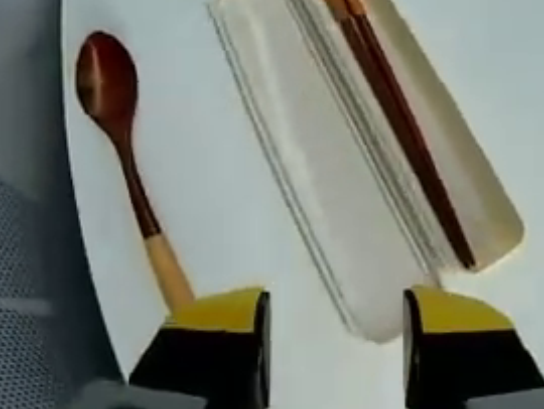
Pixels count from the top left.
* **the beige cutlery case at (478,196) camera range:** 22.0 cm.
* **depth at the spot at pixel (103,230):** 22.7 cm.
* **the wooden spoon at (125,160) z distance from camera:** 23.0 cm.
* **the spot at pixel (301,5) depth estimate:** 26.4 cm.
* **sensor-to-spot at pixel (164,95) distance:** 24.7 cm.
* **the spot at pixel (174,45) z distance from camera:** 25.5 cm.
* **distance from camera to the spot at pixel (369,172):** 23.7 cm.
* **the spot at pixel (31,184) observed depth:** 23.7 cm.
